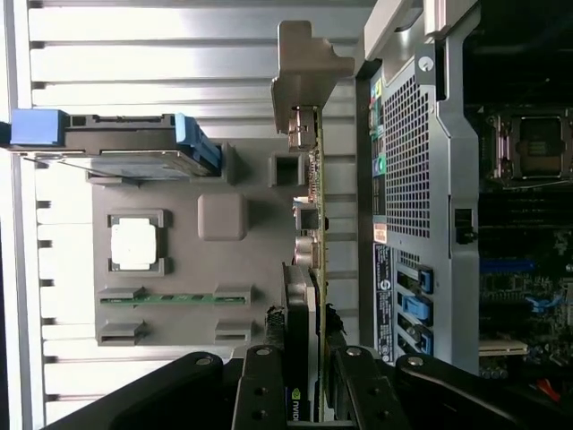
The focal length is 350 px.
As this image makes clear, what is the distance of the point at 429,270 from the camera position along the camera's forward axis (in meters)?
0.223

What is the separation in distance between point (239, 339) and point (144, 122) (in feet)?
0.743

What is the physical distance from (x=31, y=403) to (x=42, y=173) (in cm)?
24.3

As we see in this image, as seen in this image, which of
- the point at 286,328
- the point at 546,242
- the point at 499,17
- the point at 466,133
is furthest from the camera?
the point at 546,242

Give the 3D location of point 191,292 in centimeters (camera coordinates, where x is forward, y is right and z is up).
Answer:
(36.0, -9.7, -7.5)

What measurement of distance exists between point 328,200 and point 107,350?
28.1 cm

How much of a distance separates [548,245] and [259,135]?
0.314m

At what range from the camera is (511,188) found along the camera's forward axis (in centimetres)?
34.7

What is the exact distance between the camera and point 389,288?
35.3cm

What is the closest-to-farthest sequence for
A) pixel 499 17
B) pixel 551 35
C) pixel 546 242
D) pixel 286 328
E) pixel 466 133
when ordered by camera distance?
pixel 286 328, pixel 466 133, pixel 499 17, pixel 551 35, pixel 546 242

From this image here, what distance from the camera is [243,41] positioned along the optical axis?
1.178 feet

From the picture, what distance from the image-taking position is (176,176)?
32.7cm

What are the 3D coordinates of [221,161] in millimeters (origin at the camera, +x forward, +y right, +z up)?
(325, -59, 53)

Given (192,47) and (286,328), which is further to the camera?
(192,47)

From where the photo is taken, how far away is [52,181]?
1.187ft

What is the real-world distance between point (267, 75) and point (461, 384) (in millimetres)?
337

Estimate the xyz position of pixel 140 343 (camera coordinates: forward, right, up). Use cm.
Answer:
(36.1, -15.0, -12.8)

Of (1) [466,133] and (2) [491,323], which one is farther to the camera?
(2) [491,323]

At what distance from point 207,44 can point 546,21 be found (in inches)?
12.03

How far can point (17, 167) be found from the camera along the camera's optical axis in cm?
36.0

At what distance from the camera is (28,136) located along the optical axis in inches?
7.89

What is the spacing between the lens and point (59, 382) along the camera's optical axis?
14.49 inches
